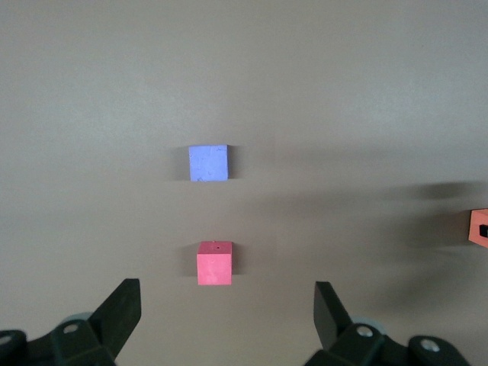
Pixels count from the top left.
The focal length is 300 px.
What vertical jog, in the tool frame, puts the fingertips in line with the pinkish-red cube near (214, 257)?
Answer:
The TCP, moving up or down in the tool frame to center on the pinkish-red cube near (214, 257), needs to go 92 millimetres down.
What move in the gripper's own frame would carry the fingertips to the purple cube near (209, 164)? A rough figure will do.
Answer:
51 millimetres left, 70 millimetres up and 327 millimetres forward, gripper frame.
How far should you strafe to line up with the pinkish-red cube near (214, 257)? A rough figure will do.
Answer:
46 millimetres left.
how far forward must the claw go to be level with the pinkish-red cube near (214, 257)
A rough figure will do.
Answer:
Something like 345 millimetres.
